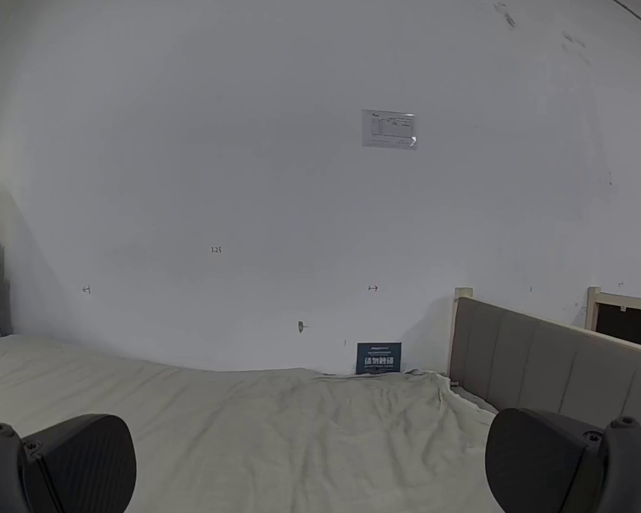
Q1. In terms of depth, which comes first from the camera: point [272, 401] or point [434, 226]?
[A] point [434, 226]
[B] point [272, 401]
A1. [B] point [272, 401]

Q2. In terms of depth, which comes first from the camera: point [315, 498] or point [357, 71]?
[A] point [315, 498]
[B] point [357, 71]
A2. [A] point [315, 498]

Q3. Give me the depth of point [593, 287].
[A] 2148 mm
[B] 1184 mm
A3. [B] 1184 mm

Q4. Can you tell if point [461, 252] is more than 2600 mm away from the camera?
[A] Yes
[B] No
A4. [B] No

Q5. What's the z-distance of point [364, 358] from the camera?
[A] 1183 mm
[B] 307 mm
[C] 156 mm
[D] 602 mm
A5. [A] 1183 mm

